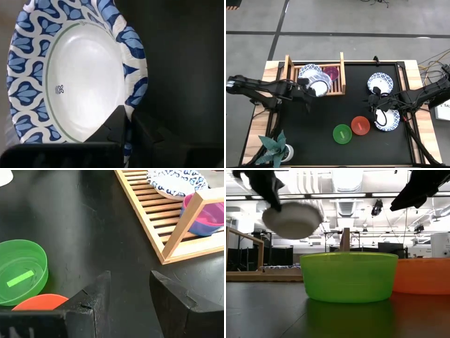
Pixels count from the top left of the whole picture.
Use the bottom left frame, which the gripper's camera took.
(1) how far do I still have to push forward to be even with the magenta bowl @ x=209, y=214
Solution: Something like 32.1cm.
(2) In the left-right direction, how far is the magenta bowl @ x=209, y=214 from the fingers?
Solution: It comes to 23.0cm right.
